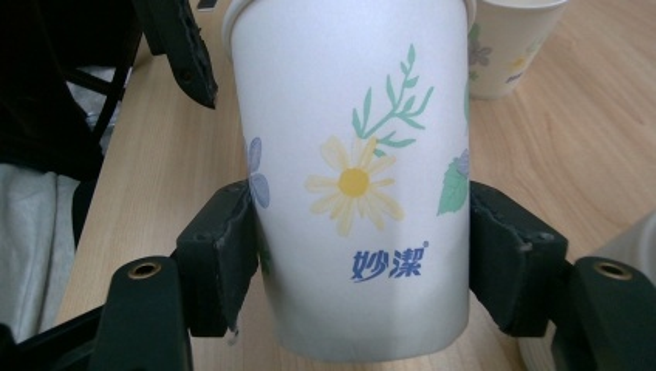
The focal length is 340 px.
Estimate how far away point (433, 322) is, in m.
0.077
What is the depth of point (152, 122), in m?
0.293
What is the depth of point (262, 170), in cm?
7.7
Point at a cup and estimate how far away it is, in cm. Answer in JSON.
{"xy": [351, 73], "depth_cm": 6.5}
